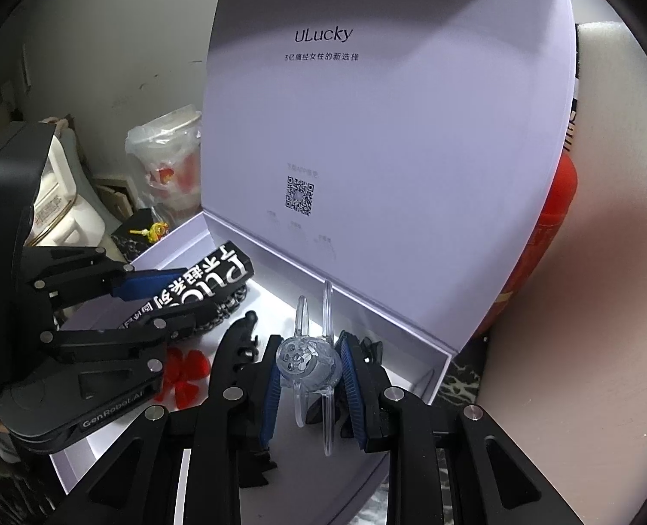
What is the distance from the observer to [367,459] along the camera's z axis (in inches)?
4.98

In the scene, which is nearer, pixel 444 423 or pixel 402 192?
pixel 444 423

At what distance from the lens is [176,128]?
20.5cm

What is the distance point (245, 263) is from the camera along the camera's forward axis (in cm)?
17.0

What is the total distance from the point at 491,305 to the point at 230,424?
111mm

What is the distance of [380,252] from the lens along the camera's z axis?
125 mm

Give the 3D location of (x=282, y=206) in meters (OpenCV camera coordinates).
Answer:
(-0.024, -0.033, 0.154)

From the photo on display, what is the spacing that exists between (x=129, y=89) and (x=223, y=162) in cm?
58.5

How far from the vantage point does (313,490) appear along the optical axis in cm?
11.4

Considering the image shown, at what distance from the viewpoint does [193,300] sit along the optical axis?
149 millimetres

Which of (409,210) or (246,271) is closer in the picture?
(409,210)

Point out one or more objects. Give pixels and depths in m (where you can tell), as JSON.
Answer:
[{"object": "checkered hair tie", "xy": [233, 303]}, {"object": "red bow clip", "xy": [186, 375], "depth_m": 0.157}, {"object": "clear plastic hair clip", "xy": [308, 360]}, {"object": "red bottle", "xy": [547, 221]}]

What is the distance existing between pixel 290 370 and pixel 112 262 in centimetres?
13.2

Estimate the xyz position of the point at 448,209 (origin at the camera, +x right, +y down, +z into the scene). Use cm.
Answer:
(5.0, -2.2, 9.7)

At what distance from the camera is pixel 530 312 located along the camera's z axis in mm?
125

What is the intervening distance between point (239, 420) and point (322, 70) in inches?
5.74

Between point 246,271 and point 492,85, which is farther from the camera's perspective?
point 246,271

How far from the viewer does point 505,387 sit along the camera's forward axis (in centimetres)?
12.1
